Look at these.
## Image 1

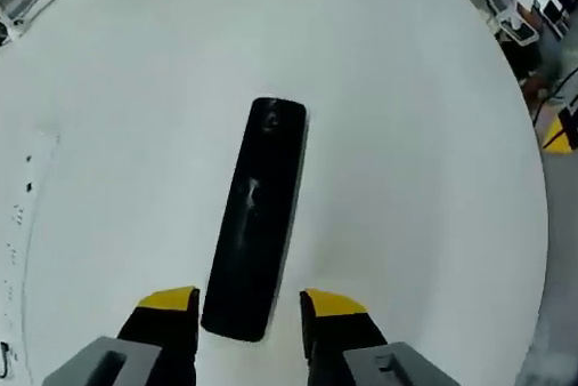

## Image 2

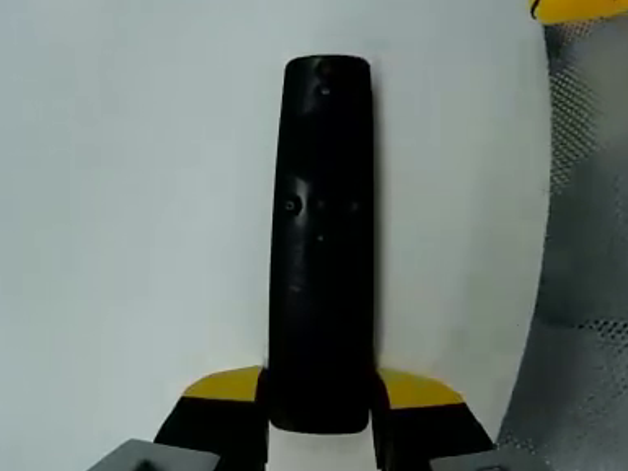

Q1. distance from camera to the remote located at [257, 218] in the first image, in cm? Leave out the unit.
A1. 13.7

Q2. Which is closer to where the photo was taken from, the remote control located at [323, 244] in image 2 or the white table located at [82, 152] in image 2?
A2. remote control

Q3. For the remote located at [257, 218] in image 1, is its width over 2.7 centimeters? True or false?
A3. true

